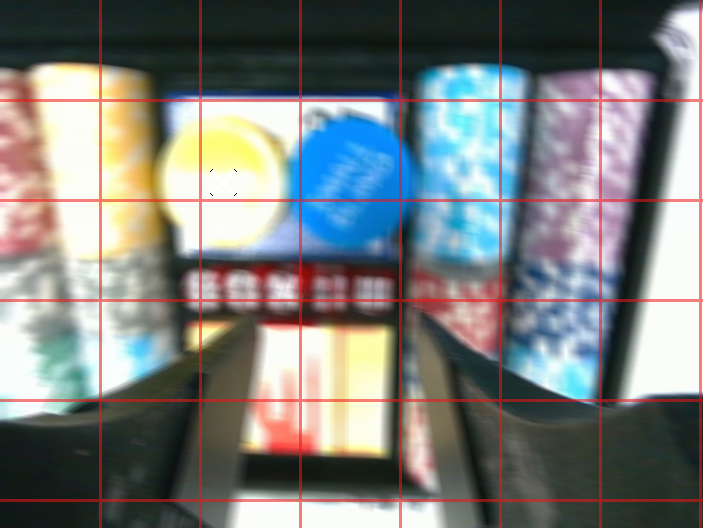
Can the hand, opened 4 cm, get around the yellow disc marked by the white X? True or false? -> False.
